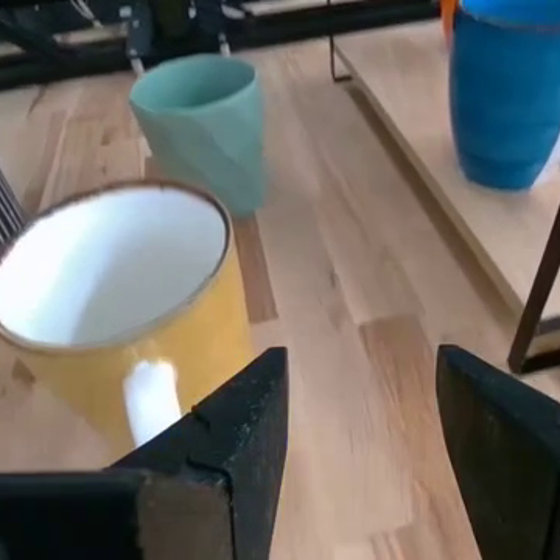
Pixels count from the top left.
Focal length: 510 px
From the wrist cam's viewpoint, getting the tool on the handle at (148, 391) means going down.
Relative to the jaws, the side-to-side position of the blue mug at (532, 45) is 0.09 m to the right.
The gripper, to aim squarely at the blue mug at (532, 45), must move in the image up.
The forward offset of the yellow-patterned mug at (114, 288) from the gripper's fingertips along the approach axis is 0.12 m.
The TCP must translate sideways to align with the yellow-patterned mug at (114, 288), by 0.11 m to the left.
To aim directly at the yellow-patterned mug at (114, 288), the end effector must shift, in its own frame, down.
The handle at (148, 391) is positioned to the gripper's left.
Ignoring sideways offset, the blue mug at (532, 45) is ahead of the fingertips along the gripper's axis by 0.17 m.
